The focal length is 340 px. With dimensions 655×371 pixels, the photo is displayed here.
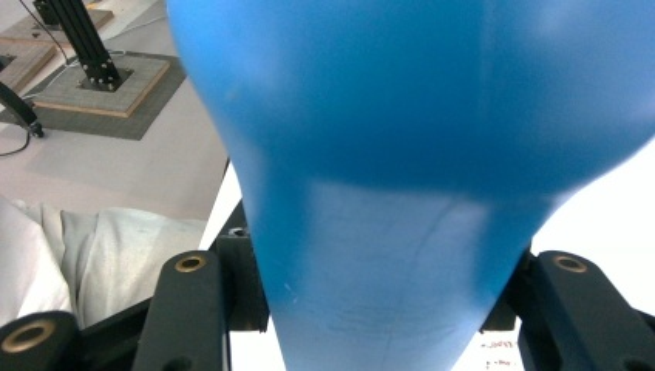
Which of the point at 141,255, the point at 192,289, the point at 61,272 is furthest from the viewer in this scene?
the point at 141,255

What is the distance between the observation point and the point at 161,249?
40.1cm

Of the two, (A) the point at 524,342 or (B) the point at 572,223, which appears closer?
(A) the point at 524,342

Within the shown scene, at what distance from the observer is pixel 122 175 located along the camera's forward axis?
3.763 ft

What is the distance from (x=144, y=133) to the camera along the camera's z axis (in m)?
1.270

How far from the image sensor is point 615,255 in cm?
29.2

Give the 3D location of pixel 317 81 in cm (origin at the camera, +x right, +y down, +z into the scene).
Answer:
(-0.1, -1.1, 3.6)

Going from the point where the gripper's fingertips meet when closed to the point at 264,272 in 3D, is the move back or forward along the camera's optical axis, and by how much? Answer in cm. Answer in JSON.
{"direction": "back", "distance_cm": 4.1}

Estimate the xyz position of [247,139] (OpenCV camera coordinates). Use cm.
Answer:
(-1.0, -0.6, 4.5)

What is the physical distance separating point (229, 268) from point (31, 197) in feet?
4.504

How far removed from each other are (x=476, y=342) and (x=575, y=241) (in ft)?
0.475

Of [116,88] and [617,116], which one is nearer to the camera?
[617,116]

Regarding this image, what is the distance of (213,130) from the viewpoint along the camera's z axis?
1.302 meters

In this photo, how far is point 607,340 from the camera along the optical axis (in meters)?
0.050

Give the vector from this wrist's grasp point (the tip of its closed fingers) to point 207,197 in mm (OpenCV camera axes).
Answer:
(-401, 28, 997)

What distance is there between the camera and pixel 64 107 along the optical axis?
4.315 feet

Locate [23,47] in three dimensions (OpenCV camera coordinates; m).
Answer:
(-1.403, -0.645, 1.549)

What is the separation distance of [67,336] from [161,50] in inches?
73.45

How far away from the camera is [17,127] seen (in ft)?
4.163

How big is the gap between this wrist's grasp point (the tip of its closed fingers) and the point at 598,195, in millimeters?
348

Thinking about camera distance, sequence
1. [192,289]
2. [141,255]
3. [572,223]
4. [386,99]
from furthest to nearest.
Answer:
[141,255], [572,223], [192,289], [386,99]

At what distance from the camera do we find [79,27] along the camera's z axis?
1208 millimetres

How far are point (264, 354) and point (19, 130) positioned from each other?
155.4cm

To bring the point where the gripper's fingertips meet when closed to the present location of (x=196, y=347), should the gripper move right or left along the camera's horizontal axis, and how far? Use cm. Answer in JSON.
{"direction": "left", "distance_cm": 2.8}

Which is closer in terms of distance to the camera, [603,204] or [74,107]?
[603,204]

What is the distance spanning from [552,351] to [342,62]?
0.068m

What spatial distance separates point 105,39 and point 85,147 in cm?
77.2
